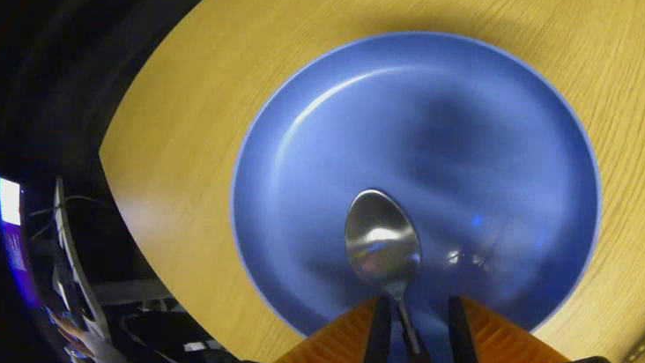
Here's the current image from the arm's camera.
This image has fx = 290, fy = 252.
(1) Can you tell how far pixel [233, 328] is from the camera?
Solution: 22.0 cm
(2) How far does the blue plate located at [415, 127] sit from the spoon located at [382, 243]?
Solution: 8.3 cm
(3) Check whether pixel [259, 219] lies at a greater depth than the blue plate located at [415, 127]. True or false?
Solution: True
